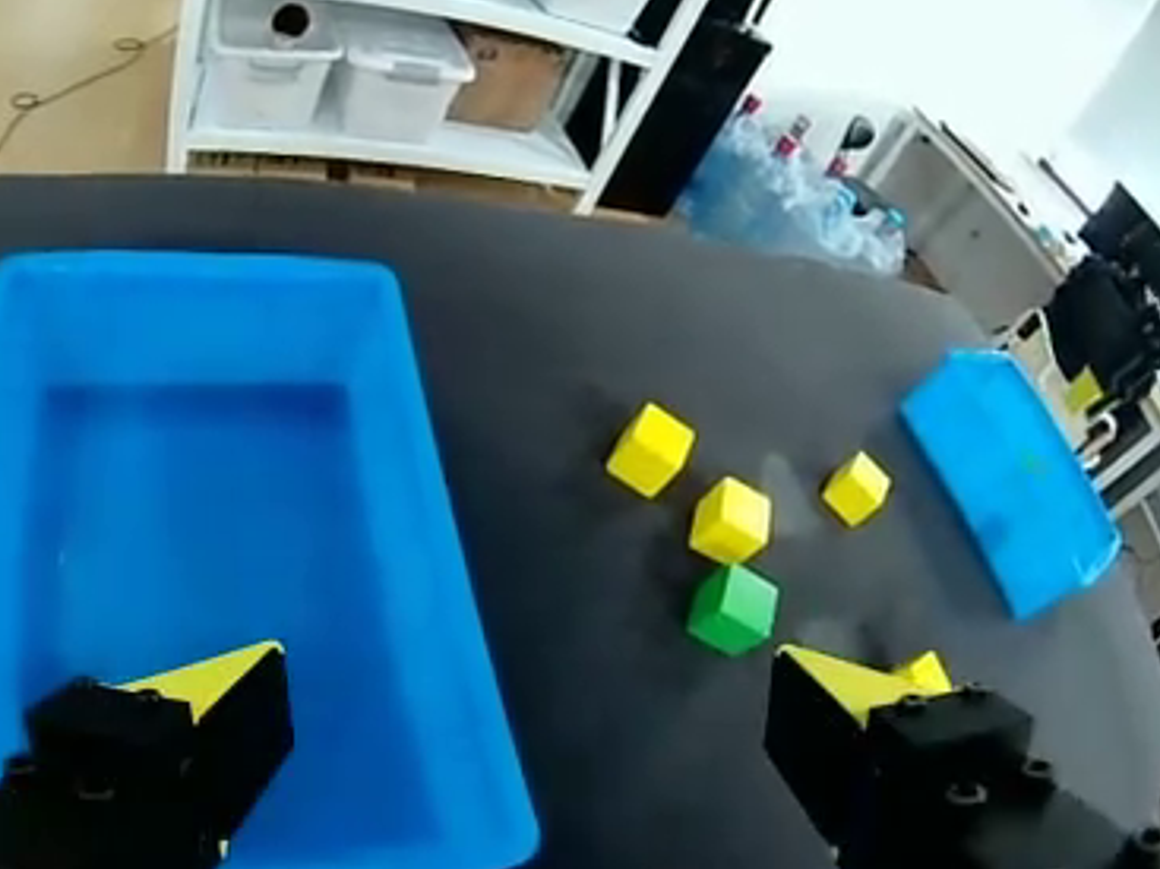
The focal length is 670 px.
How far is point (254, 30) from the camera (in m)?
1.17
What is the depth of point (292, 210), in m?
0.38
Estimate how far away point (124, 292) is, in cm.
22.4
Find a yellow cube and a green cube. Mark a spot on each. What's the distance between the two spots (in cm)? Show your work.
Yellow cube: at (731, 522), depth ≈ 31.6 cm
Green cube: at (731, 617), depth ≈ 28.3 cm
Offset in the image plane ≈ 4.0 cm
Depth offset = 31.6 − 28.3 = 3.3 cm
Distance = √(offset in the image plane² + depth offset²) = √(4.0² + 3.3²) = 5.2 cm
